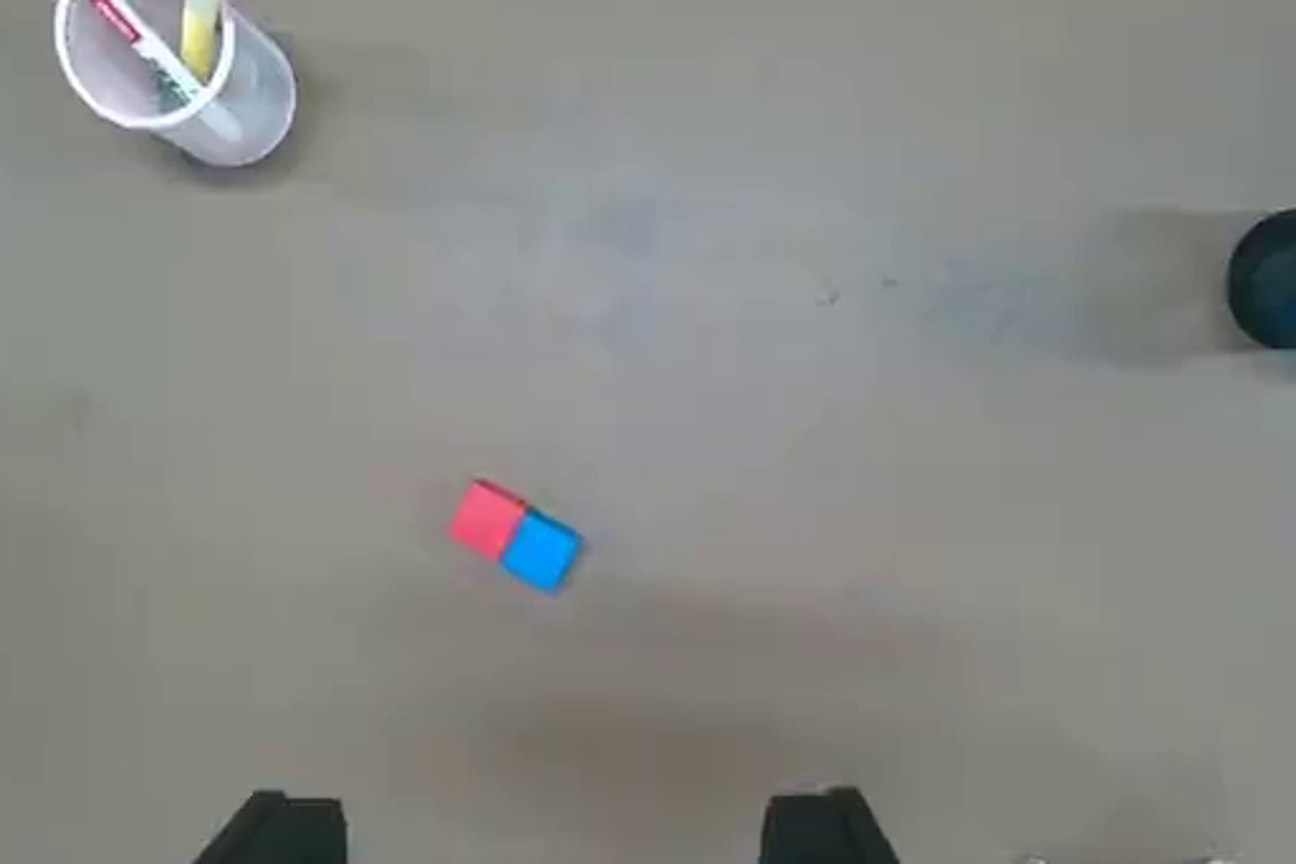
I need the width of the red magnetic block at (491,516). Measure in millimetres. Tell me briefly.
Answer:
35 millimetres or so.
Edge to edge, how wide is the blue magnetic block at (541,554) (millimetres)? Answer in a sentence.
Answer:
It's about 38 millimetres across.
